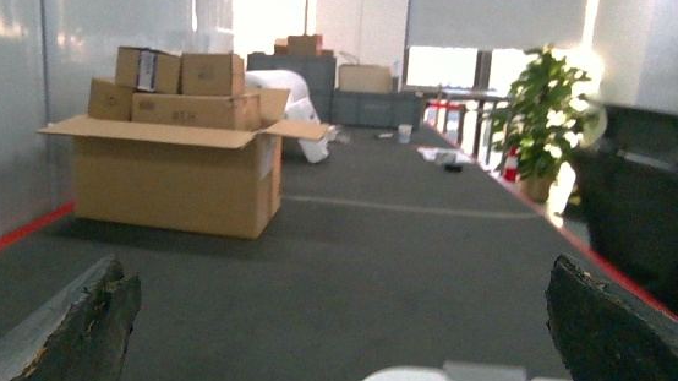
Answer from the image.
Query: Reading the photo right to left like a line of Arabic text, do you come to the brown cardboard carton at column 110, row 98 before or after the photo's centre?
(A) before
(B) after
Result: (B) after
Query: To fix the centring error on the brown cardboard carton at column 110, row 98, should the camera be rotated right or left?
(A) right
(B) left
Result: (B) left
